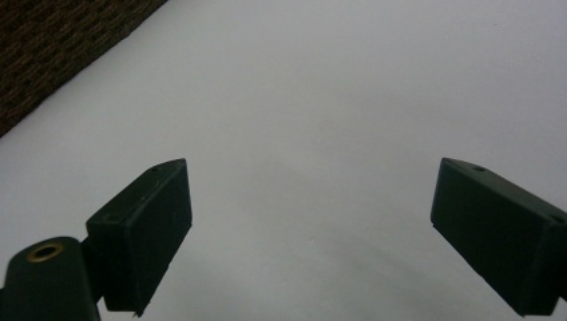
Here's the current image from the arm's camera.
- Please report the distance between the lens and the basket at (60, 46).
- About 291 millimeters.
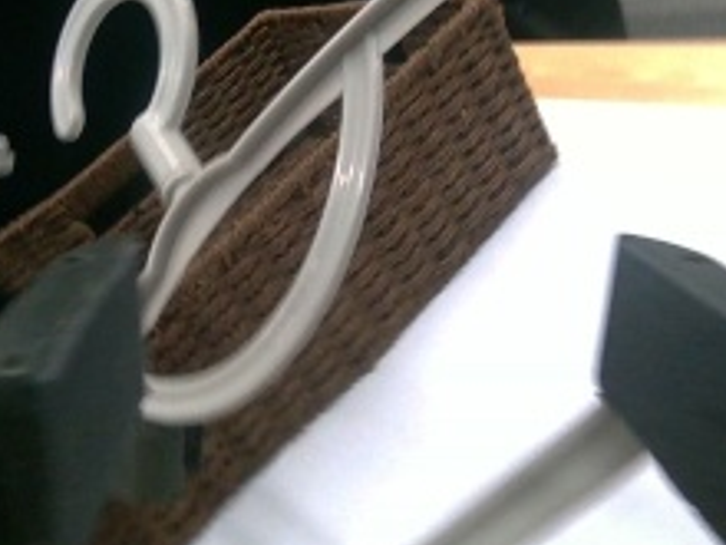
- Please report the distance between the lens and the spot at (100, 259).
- About 91 millimeters.
